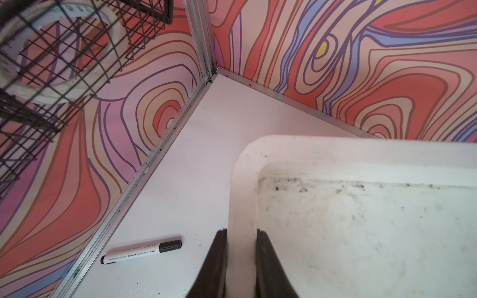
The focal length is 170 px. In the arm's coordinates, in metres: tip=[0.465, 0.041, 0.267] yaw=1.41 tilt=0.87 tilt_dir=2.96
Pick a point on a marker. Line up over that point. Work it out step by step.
Marker: pixel (115, 257)
Spot straight below the gripper: (237, 226)
Error right in the image ~ -0.223 m
Error up in the image ~ -0.046 m
Image right, in the arm's axes = (cos(yaw), sin(yaw)) = (cos(1.41), sin(1.41)) = (0.160, 0.987)
Image up, in the arm's axes = (-sin(yaw), cos(yaw)) = (-0.987, 0.160)
Move = error right * image right + error up * image up = -0.223 * (0.160, 0.987) + (-0.046) * (-0.987, 0.160) = (0.010, -0.227) m
Goal = tip + move = (0.465, 0.041) + (0.010, -0.227) = (0.475, -0.186) m
Distance to move = sqrt(0.010**2 + (-0.227)**2) = 0.227 m
Already lined up (within 0.02 m)? 0.227 >= 0.02, so no
